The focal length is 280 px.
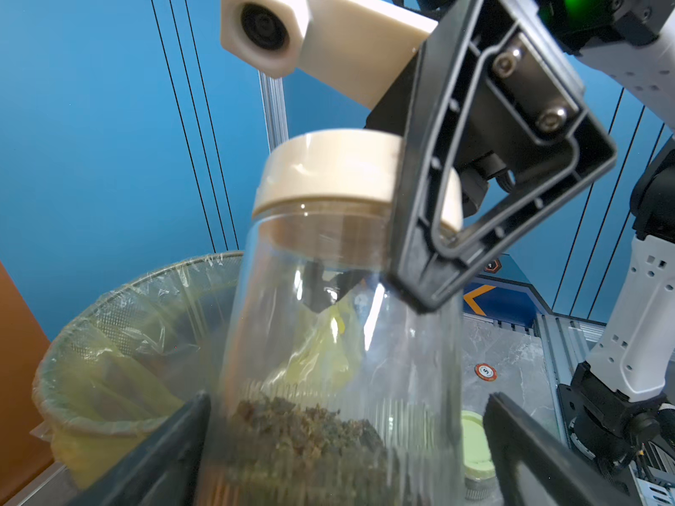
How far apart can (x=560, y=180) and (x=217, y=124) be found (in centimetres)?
72.8

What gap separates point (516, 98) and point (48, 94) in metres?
0.594

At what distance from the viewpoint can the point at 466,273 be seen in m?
0.069

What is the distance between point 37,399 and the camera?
23.3 cm

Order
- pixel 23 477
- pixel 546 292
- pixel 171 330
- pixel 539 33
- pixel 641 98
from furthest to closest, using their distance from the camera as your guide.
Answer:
pixel 546 292, pixel 23 477, pixel 171 330, pixel 641 98, pixel 539 33

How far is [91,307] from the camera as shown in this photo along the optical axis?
33.5 centimetres

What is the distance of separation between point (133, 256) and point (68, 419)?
404mm

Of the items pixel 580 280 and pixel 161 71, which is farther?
pixel 580 280

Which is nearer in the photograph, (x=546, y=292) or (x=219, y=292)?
(x=219, y=292)

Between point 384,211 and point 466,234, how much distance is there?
0.075 feet

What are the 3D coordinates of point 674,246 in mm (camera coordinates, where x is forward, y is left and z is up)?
(268, -340, 7)

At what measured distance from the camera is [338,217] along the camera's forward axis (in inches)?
2.94

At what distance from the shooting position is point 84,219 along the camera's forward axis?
479 millimetres

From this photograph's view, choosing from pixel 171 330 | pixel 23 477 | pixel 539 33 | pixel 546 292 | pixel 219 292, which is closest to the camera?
pixel 539 33

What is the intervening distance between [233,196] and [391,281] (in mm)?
743

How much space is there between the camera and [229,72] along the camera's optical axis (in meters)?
0.672

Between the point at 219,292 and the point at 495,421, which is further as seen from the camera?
the point at 219,292

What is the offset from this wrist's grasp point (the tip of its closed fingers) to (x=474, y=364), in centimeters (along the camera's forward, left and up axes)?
(48.3, -28.2, -16.9)

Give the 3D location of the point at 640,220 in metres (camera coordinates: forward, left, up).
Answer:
(0.287, -0.326, 0.033)

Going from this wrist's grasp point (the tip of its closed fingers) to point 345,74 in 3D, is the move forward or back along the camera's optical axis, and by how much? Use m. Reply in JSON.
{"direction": "forward", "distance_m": 0.035}

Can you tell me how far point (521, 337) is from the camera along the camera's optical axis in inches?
24.97

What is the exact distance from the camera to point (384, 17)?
10.6 cm

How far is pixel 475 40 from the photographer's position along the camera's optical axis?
75 millimetres

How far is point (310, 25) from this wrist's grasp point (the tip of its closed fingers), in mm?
140

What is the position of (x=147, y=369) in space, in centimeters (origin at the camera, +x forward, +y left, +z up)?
(36.0, 23.1, -13.3)

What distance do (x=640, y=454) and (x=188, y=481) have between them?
644 millimetres

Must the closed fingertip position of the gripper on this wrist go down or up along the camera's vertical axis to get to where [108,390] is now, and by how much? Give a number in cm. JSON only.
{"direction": "down", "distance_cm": 8.5}
